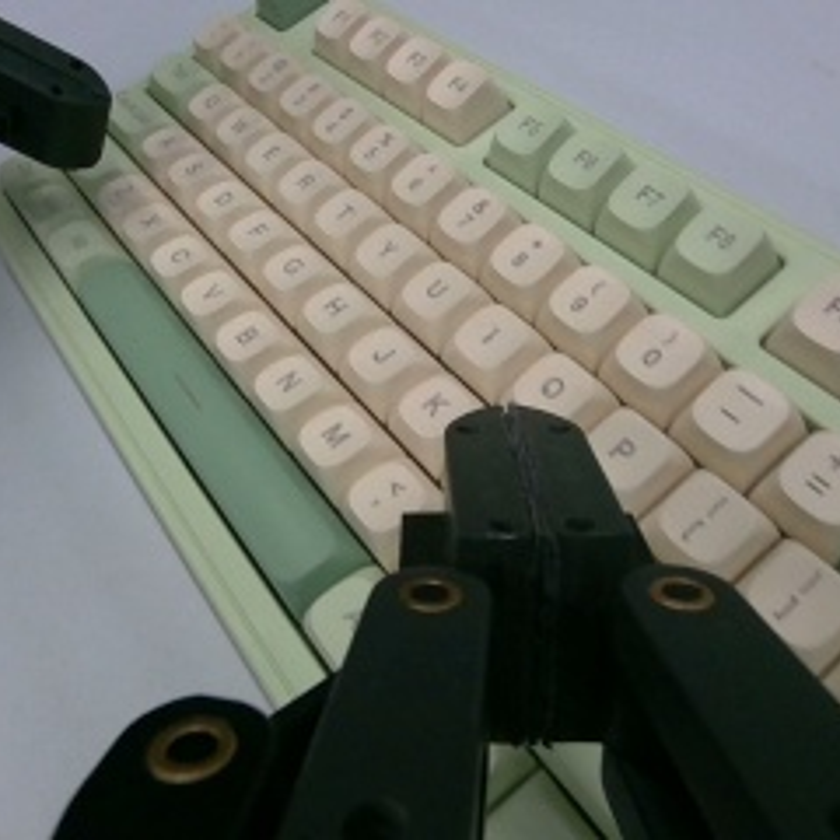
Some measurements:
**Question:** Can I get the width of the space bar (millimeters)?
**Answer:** approximately 16 mm

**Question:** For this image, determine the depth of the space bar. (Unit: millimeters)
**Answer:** approximately 144 mm

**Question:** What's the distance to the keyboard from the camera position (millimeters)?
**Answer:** approximately 181 mm

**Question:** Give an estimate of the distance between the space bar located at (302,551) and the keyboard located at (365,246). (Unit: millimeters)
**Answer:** approximately 76 mm

